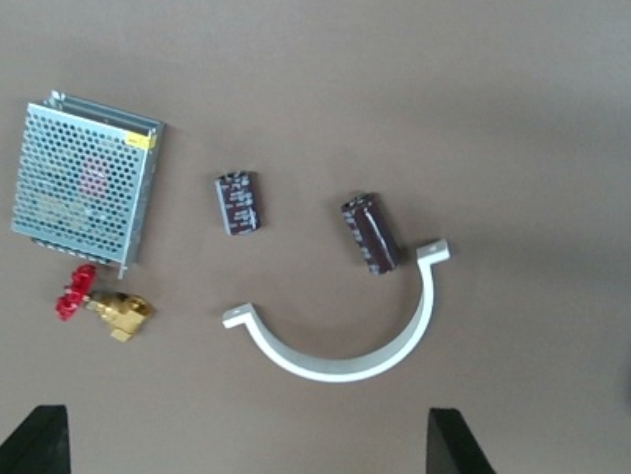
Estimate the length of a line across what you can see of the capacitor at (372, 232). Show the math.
Physical size ≈ 6.7 cm
Edges: (354, 196), (391, 271)
Apparent size = √((391 - 354)² + (271 - 196)²) = 84 px
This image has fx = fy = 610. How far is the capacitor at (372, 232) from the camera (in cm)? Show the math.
Distance from the camera = focal length × physical size / apparent size = 610 × 6.7 / 84 = 48.7 cm
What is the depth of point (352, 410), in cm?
56.2
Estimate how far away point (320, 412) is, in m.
0.566
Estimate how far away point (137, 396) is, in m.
0.580
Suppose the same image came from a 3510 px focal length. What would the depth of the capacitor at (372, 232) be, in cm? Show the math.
Distance from the camera = focal length × physical size / apparent size = 3510 × 6.7 / 84 = 280.0 cm
